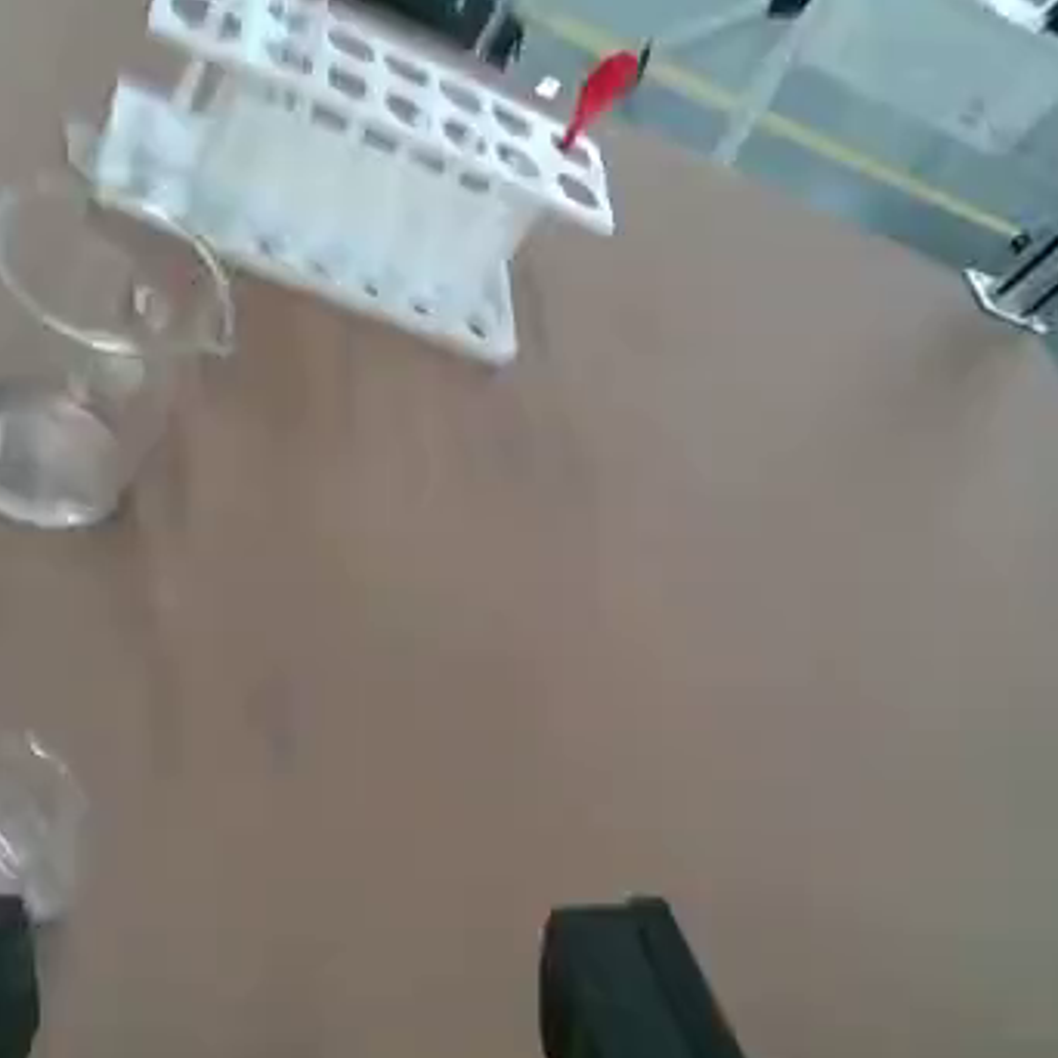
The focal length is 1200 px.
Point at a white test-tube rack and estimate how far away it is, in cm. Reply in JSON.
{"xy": [360, 174], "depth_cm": 54.8}
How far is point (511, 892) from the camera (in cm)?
42.3
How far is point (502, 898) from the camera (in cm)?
41.9
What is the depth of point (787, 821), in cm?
50.6
